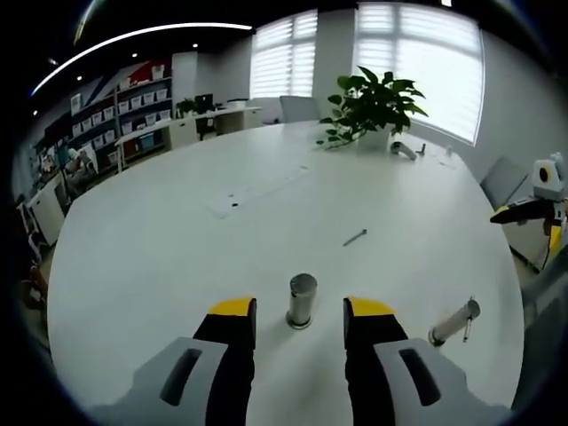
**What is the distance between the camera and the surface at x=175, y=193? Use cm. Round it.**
35 centimeters.

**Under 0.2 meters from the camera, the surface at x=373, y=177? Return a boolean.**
False

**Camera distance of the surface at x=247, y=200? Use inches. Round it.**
13 inches.

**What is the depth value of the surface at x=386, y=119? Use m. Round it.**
0.59 meters.

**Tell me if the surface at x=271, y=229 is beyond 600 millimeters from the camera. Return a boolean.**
False

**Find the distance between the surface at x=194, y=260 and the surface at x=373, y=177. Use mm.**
435 millimeters.

